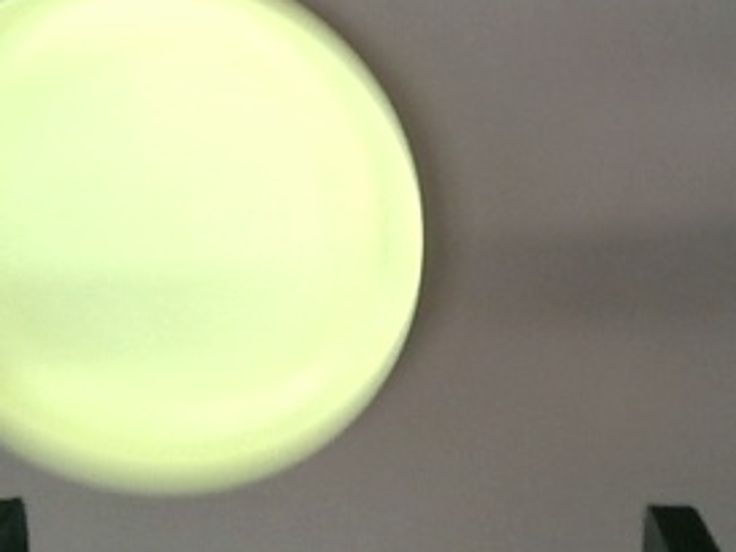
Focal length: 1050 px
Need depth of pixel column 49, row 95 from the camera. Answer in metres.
Roughly 0.350 metres.

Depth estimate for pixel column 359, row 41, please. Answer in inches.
Roughly 13.5 inches.

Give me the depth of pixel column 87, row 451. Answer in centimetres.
Roughly 39.4 centimetres.

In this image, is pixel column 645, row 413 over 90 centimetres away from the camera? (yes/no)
No.

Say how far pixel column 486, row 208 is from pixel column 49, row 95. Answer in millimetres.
Roughly 153 millimetres.

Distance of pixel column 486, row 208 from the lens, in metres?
Roughly 0.360 metres.

